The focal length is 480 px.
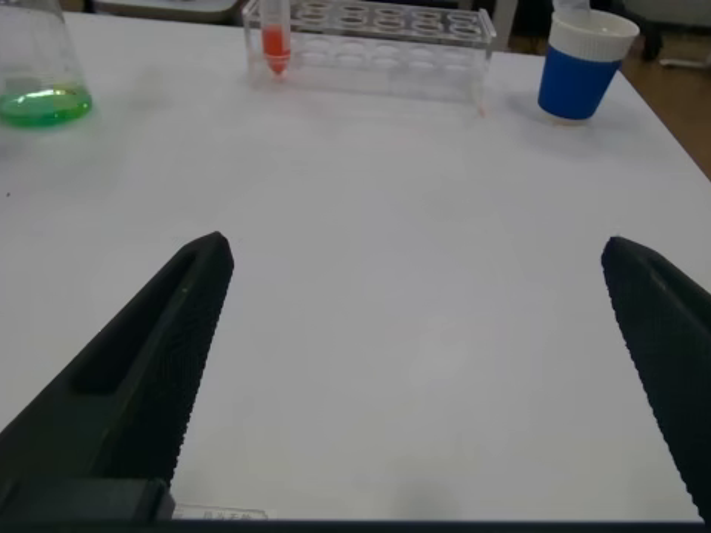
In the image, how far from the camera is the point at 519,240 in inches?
13.66

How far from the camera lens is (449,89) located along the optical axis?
500 millimetres

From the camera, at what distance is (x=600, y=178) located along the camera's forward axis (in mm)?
411

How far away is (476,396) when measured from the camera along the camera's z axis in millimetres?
253

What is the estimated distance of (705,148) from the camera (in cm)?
195.9

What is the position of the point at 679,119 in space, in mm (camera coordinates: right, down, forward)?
(1508, -687, 2150)

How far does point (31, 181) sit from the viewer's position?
0.369m

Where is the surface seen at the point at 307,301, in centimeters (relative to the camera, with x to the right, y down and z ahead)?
(-2.9, 2.1, 29.6)

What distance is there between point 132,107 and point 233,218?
19.8 cm

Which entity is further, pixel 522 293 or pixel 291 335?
pixel 522 293

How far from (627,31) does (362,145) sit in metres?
0.267

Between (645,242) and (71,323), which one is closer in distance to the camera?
(71,323)

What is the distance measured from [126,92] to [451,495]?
46.4 cm

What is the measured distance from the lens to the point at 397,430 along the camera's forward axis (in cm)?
23.8

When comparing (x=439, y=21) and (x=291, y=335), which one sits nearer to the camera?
(x=291, y=335)

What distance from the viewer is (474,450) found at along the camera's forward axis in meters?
0.232

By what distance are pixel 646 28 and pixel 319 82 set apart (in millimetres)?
2957

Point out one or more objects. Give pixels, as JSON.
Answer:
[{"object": "beaker", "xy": [37, 67]}]
